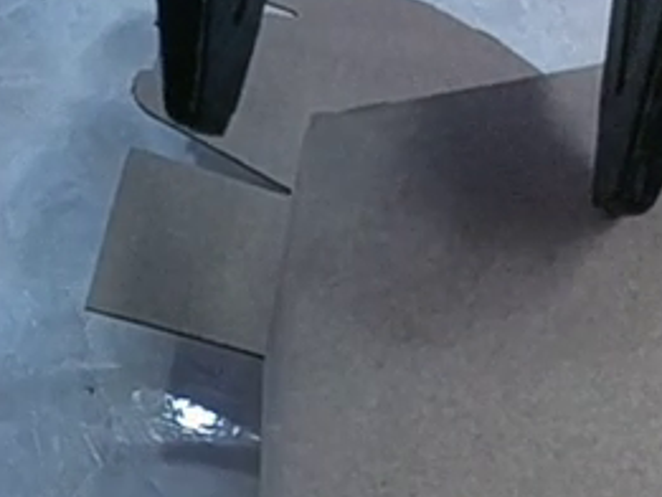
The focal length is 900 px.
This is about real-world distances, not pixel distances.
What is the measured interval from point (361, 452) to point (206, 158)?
235 mm

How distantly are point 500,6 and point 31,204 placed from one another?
0.25 meters

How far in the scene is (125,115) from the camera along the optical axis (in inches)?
12.97

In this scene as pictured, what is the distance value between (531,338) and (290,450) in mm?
30

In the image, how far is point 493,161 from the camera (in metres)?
0.13

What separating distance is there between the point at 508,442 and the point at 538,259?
27mm

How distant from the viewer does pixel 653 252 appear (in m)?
0.10

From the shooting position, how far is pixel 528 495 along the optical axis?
8.5cm

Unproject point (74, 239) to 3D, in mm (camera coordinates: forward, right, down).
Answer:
(285, -84, -3)

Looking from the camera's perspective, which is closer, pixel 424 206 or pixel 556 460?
pixel 556 460

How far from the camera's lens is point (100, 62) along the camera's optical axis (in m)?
0.35

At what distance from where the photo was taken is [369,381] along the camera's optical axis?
4.04 inches

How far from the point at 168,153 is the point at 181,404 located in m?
0.10

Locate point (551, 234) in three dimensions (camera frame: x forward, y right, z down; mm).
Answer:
(112, 28, -2)

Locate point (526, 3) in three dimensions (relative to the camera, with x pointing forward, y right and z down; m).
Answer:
(0.434, 0.100, -0.122)

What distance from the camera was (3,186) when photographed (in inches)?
11.61

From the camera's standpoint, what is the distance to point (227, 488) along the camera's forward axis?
236mm

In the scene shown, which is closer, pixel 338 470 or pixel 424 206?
pixel 338 470

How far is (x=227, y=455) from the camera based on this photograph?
9.58 inches

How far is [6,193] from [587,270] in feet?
0.77
